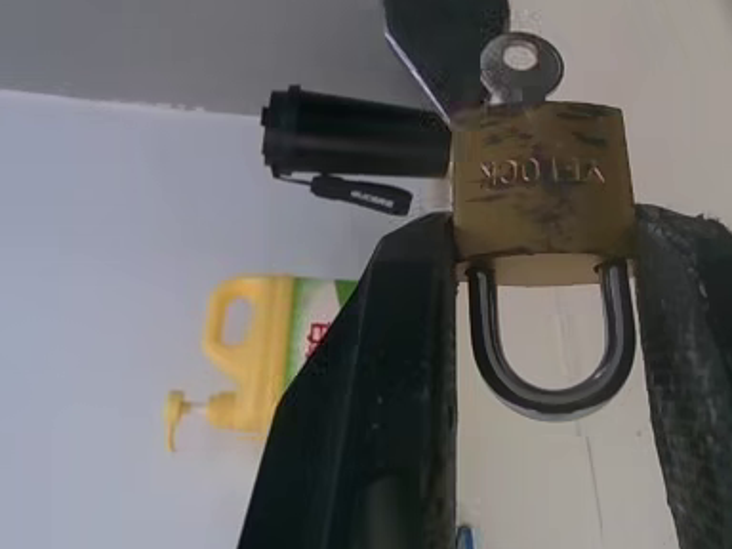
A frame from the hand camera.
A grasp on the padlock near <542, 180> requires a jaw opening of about 2.2 centimetres.
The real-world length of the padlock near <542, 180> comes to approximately 5.6 centimetres.
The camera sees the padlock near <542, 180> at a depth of 9.6 centimetres.
